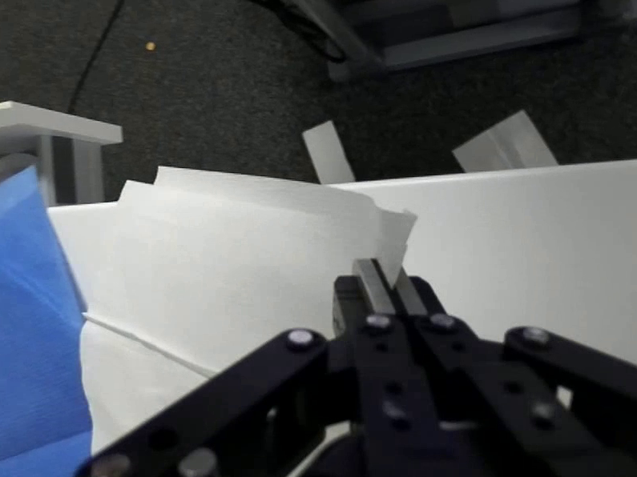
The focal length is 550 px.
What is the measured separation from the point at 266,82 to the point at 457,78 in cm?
43.5

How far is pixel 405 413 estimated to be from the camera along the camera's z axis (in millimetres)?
91

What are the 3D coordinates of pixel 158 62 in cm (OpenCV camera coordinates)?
(-41.8, -46.1, 139.2)

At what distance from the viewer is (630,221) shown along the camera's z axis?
274 millimetres

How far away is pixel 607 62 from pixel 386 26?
42.1cm

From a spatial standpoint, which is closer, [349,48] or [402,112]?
[349,48]

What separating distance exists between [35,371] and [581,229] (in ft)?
1.22

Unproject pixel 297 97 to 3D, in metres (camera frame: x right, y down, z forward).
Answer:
(-0.050, -0.329, 1.271)

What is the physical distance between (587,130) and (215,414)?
1.15 m

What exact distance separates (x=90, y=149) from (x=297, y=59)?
747 millimetres

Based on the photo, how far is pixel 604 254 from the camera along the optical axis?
0.912 ft

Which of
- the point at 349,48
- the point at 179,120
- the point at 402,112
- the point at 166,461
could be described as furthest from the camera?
the point at 179,120

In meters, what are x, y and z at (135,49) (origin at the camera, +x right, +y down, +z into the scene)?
(-0.486, -0.504, 1.413)

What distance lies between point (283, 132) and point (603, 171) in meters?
1.06

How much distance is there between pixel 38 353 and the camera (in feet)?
1.28

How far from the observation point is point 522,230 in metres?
0.29

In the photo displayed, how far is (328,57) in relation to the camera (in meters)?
1.08

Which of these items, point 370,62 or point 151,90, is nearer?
point 370,62

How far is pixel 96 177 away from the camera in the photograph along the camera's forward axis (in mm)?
635

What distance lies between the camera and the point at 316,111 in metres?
1.26

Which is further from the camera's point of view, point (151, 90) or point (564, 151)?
point (151, 90)

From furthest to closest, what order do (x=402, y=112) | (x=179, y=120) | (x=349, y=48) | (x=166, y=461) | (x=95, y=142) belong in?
(x=179, y=120)
(x=402, y=112)
(x=349, y=48)
(x=95, y=142)
(x=166, y=461)

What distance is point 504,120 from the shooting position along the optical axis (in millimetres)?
1135
